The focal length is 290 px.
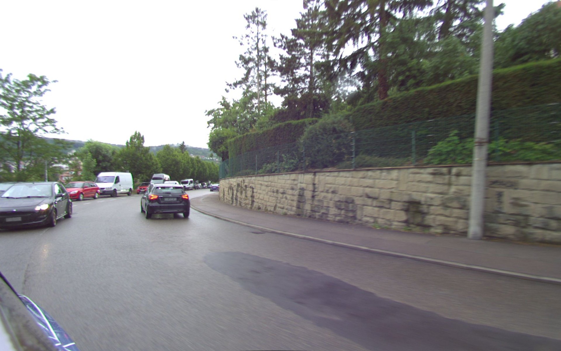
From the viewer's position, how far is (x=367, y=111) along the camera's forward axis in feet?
33.7

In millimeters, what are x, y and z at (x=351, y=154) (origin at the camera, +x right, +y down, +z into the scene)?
(2853, -723, 10971)

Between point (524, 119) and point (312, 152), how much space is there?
6.68 m

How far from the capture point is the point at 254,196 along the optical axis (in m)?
15.0

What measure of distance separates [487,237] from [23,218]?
13.4 m

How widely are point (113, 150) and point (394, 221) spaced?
140 feet

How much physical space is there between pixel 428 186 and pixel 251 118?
20.9m

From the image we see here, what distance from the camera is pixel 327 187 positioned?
1081 centimetres

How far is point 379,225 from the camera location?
30.0ft

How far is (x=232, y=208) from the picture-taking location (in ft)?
56.7

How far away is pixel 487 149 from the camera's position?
22.7ft

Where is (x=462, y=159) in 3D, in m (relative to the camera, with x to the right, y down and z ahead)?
(5.07, -0.39, 7.90)

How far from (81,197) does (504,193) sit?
2611cm

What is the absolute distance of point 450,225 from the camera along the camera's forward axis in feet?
25.2

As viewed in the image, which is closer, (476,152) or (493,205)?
(493,205)

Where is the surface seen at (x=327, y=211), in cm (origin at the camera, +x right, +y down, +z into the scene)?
(188, 131, 1072)

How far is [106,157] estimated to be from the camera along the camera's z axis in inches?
1518

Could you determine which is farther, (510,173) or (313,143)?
(313,143)

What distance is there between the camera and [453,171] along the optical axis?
774 cm

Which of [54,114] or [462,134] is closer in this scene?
[462,134]

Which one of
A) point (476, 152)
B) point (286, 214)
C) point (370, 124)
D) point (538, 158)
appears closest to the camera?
point (538, 158)

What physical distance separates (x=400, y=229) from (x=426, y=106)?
3.63m

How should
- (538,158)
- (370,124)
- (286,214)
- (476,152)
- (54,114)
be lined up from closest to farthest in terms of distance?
1. (538,158)
2. (476,152)
3. (370,124)
4. (286,214)
5. (54,114)
